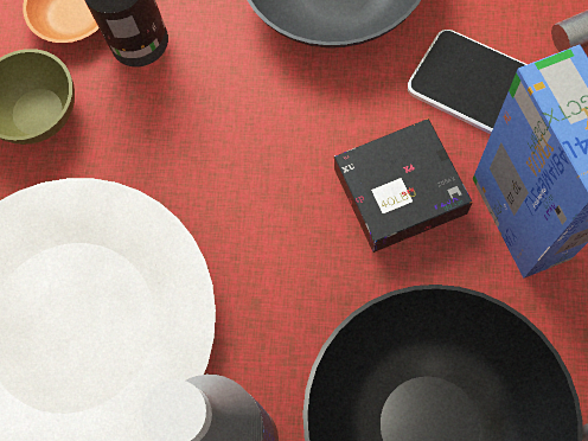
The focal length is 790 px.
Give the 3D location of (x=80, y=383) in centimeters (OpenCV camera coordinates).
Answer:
(-16.3, 12.4, 59.2)

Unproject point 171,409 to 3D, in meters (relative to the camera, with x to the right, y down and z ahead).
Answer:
(-0.056, 0.087, 0.358)

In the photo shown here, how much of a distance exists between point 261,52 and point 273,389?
0.941 feet

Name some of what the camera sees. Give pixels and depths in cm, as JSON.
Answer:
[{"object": "box", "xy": [557, 161], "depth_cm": 46.2}, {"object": "bowl", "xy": [441, 407], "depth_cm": 57.1}]

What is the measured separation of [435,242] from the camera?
2.020ft

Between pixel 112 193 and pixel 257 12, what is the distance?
0.190 m

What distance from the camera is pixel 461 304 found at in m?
0.547

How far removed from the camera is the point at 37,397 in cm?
59.1

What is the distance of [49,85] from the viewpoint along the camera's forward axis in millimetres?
675

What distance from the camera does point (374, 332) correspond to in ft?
1.845

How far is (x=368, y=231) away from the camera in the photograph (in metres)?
0.598

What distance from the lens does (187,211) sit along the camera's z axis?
25.06 inches

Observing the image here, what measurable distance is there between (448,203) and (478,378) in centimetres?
13.0

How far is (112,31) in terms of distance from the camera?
24.84 inches
